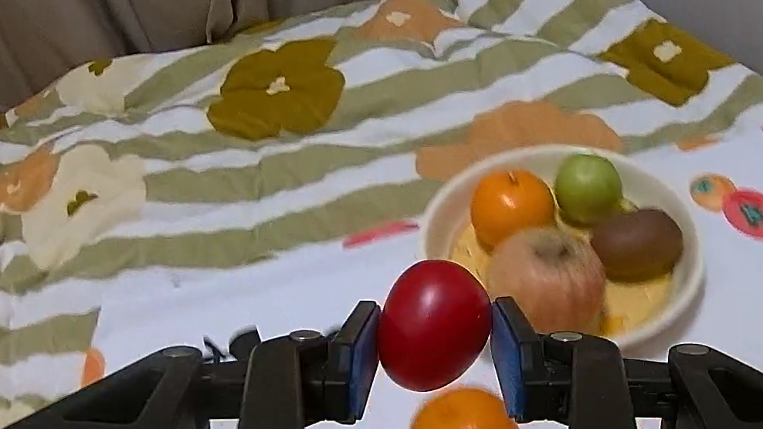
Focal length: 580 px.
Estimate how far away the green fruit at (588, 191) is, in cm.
42.5
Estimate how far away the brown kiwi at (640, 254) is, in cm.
39.5
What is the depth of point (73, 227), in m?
0.790
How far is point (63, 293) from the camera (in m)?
0.700
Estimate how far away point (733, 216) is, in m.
0.423
